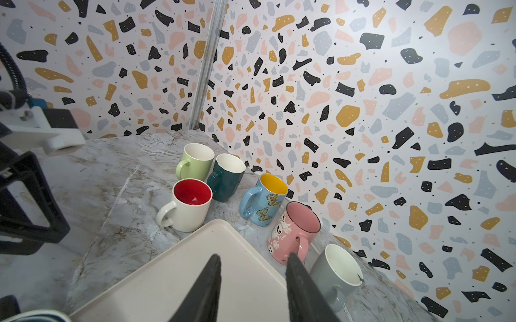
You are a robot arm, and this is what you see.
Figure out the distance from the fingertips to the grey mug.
The grey mug sits 32.6 centimetres from the gripper's fingertips.

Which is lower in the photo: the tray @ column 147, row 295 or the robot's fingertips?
In the photo, the tray @ column 147, row 295 appears lower than the robot's fingertips.

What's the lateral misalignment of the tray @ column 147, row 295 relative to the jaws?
Measured left/right from the fingertips, the tray sits 16.5 centimetres left.

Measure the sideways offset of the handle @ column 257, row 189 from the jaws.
The side offset from the fingertips to the handle @ column 257, row 189 works out to 1.3 centimetres right.

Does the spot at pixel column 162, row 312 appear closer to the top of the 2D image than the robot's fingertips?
No.

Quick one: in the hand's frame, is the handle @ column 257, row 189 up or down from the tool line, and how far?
For the arm to point straight at the handle @ column 257, row 189, its up/down shift in the end effector's frame is 18.1 centimetres down.

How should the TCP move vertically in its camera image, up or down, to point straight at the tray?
The gripper, to aim squarely at the tray, must move in the image down.

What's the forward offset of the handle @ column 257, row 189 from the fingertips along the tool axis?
The approach-axis offset between the TCP and the handle @ column 257, row 189 is 31.2 centimetres.

